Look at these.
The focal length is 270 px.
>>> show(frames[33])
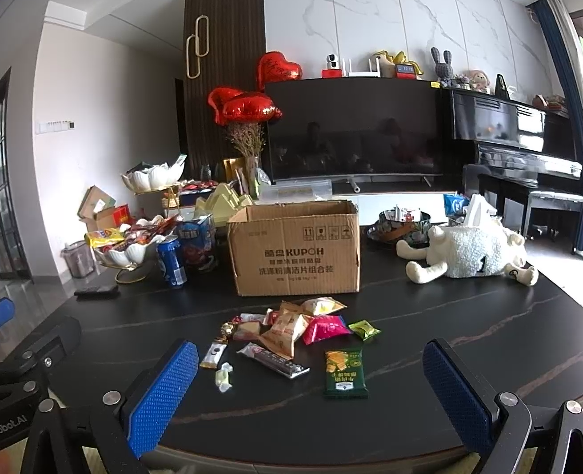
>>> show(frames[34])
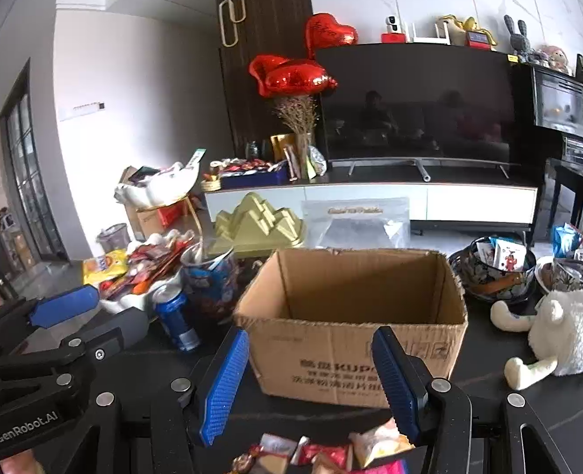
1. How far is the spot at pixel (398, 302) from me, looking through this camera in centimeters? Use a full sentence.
Looking through the camera, the spot at pixel (398, 302) is about 36.8 cm away.
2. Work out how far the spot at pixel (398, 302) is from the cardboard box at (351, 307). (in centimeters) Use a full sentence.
As the crow flies, the spot at pixel (398, 302) to the cardboard box at (351, 307) is 7.2 cm.
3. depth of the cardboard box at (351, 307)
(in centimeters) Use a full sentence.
The cardboard box at (351, 307) has a depth from the camera of 39.5 cm.
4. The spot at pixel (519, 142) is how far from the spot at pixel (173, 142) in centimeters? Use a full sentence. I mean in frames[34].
Going straight from the spot at pixel (173, 142) to the spot at pixel (519, 142) covers 311.8 cm.
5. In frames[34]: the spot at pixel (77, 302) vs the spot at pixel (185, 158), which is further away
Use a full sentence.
Comparing the spot at pixel (77, 302) with the spot at pixel (185, 158), the object at greater depth is the spot at pixel (185, 158).
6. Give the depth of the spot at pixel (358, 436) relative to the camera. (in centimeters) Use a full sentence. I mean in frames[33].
The spot at pixel (358, 436) has a depth from the camera of 22.5 cm.
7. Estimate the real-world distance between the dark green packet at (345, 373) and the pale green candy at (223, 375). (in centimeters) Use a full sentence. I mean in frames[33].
The vector from the dark green packet at (345, 373) to the pale green candy at (223, 375) has a length of 16.0 cm.
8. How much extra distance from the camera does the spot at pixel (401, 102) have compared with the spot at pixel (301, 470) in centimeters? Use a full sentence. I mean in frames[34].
Behind the spot at pixel (301, 470), at a greater camera distance, sits the spot at pixel (401, 102), by 112.6 cm.
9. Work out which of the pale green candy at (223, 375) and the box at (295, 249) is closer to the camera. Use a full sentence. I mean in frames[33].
Of the two, the pale green candy at (223, 375) and the box at (295, 249), the one nearest the camera is the pale green candy.
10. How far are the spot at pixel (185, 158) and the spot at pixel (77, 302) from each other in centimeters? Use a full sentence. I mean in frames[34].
distance from the spot at pixel (185, 158) to the spot at pixel (77, 302) is roughly 309.9 cm
